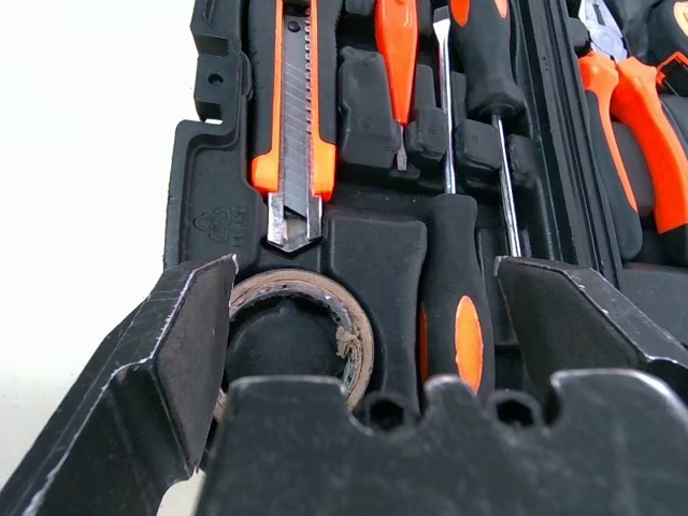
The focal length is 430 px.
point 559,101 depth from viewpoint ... 7 inches
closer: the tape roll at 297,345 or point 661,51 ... the tape roll at 297,345
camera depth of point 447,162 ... 6 inches
